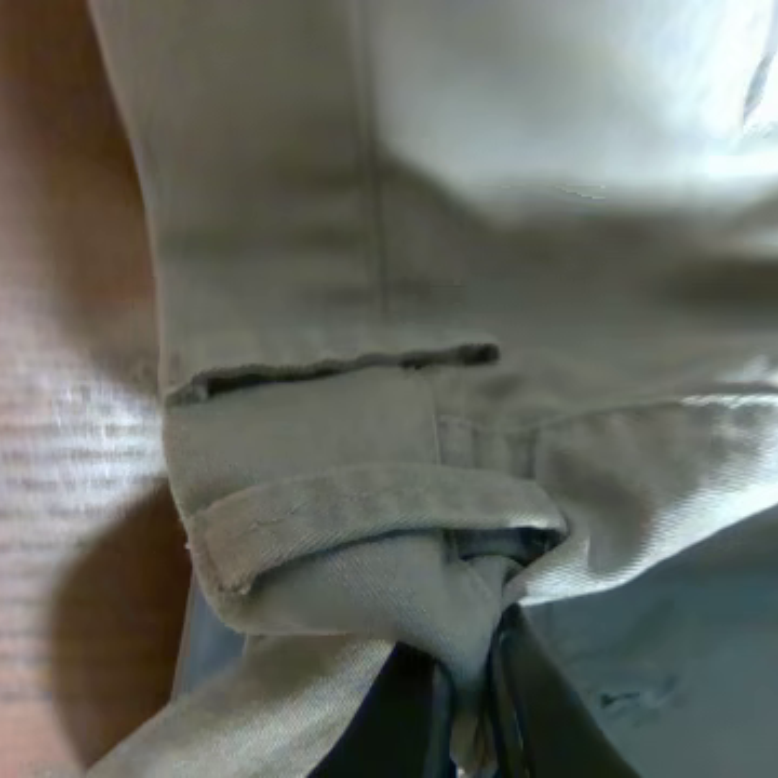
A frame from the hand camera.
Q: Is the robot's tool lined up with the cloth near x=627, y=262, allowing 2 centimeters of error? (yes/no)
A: no
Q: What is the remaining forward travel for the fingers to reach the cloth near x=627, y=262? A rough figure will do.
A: 6 centimeters
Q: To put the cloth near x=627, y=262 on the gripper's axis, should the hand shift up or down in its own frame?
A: up
